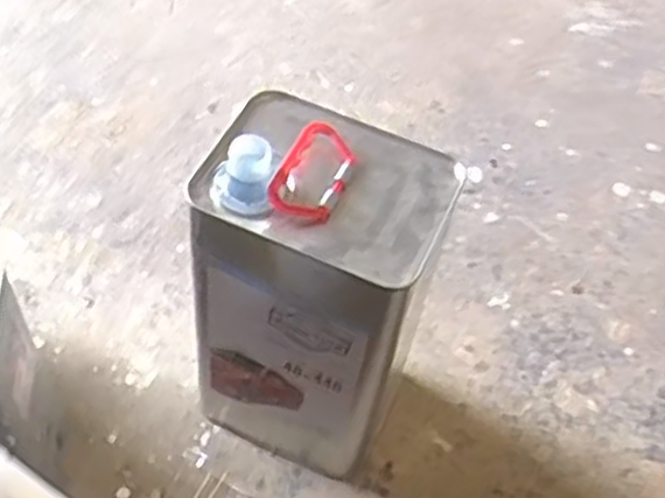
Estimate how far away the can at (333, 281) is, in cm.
66.5
